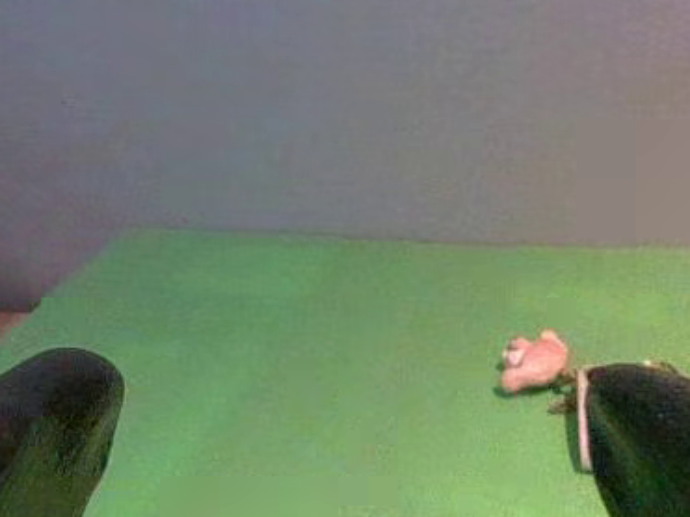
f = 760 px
The depth gap between the point at column 622, row 395 and the farther point at column 491, row 344 is 15.8 inches.
Depth-wise, the point at column 651, row 43 exceeds the point at column 393, row 495 by 4.0 inches.
The distance separating the point at column 393, row 495 and the point at column 235, row 356 is roughly 6.7 inches.
As the crow flies, the point at column 651, row 43 to the point at column 491, row 344 is 8.3 inches.
From the point at column 209, row 408 to the point at column 622, row 395 it is 16.0 inches.
From the viewpoint of this photo, the point at column 331, row 305 is 22.0 inches away.
The camera depth at the point at column 235, row 356 is 20.4 inches.
